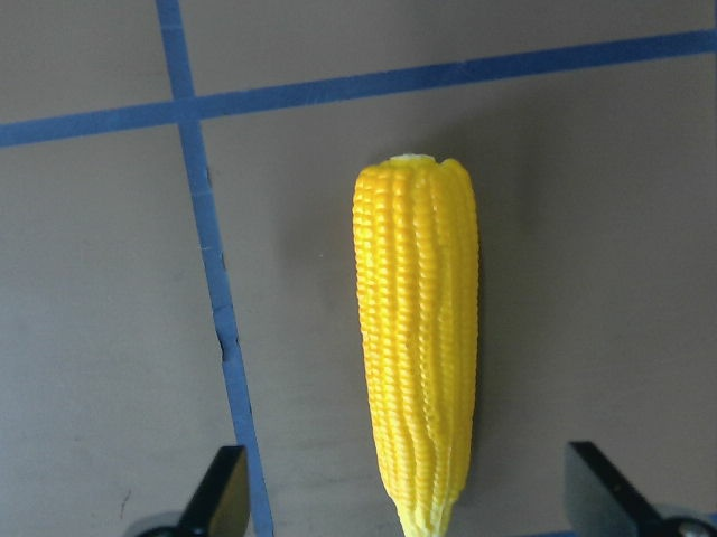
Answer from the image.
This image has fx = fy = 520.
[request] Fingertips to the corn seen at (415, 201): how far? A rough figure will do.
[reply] 9cm
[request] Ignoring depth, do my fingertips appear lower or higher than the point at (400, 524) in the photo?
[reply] higher
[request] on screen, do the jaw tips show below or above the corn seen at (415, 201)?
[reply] below
